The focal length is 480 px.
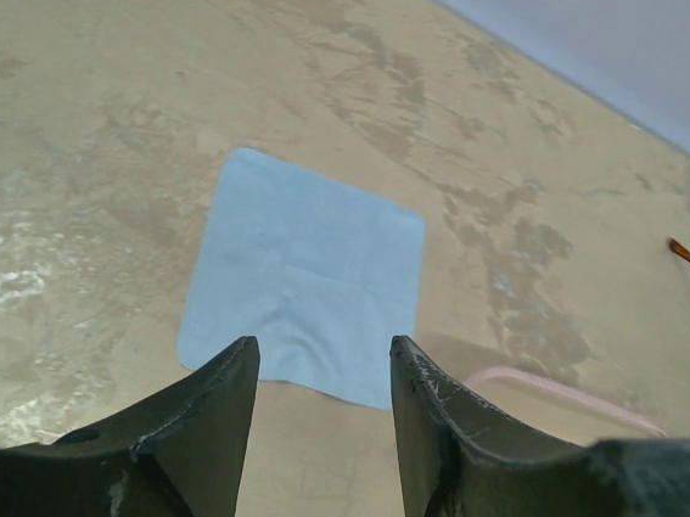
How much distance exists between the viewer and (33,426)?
205 millimetres

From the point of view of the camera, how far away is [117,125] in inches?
10.41

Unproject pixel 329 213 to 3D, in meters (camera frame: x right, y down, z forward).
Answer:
(-0.010, -0.029, 0.303)

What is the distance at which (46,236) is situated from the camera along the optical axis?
0.761ft

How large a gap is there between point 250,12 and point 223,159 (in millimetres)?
120

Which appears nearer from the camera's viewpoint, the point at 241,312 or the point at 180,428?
the point at 180,428

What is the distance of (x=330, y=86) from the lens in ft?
1.107

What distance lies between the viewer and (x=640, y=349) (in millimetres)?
385

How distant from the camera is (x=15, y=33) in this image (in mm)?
258

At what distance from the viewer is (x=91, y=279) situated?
0.767ft

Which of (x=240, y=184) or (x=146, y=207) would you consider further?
(x=240, y=184)

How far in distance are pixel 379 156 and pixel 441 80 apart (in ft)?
0.348

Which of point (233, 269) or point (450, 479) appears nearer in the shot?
point (450, 479)

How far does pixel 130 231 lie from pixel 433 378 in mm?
197

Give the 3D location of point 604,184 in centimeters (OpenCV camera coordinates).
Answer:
(24.2, -6.9, 43.7)

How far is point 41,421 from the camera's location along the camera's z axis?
207 millimetres

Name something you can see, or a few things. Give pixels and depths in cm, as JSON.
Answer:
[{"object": "cloth", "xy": [306, 275], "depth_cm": 28.1}]

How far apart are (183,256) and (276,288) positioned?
54 mm
